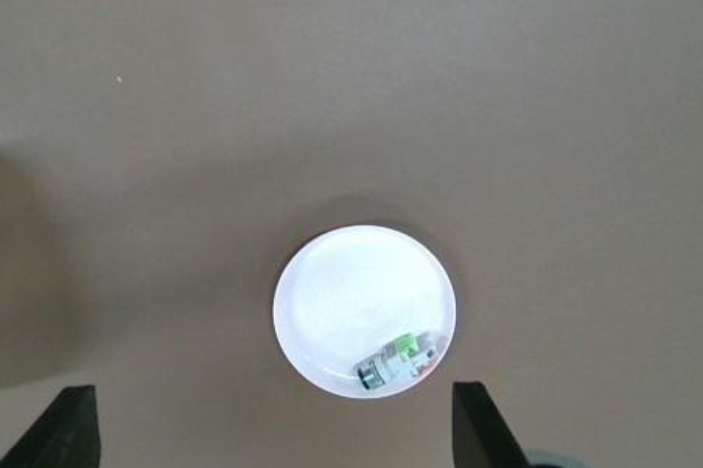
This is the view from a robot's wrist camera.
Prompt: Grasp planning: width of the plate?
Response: The real-world width of the plate is close to 18.3 centimetres.

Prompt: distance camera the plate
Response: Seen from the camera, the plate lies at a depth of 61.6 centimetres.

